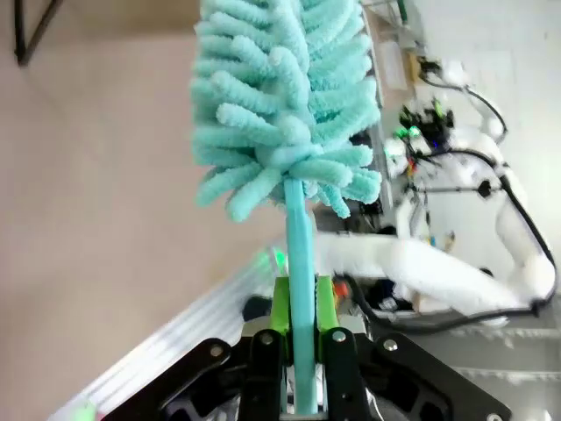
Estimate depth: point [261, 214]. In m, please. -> The distance from the camera to point [261, 214] is 0.597 m.
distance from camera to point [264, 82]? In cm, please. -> The camera is separated from point [264, 82] by 11.7 cm.
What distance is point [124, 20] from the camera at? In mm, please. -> Point [124, 20] sits 334 mm from the camera.
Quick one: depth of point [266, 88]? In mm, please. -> The camera is separated from point [266, 88] by 117 mm.
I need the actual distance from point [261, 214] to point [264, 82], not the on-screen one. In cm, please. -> The Euclidean distance from point [261, 214] to point [264, 82] measures 48.4 cm.
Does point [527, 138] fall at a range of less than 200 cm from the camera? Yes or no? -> no
